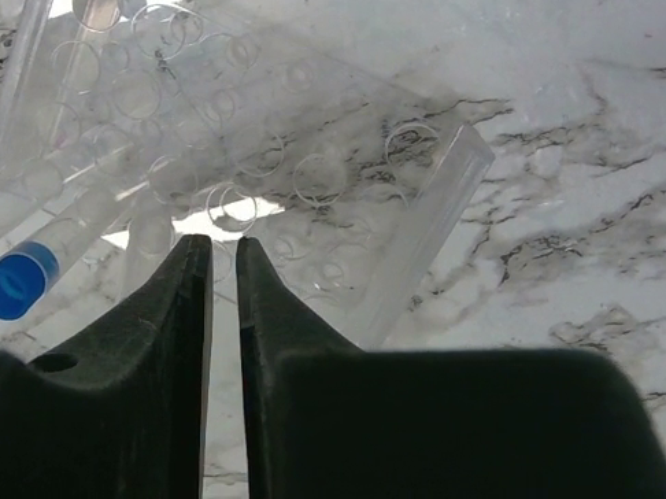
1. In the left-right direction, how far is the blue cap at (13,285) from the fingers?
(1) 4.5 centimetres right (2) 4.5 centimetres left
2
